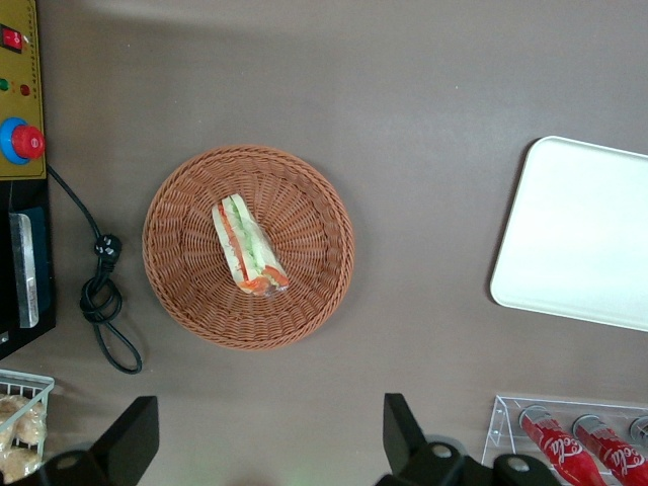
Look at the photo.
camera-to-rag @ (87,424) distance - Not in view.
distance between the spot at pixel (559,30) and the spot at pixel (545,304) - 15.8 inches.
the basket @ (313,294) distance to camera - 23.2 inches.
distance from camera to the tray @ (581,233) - 23.7 inches.
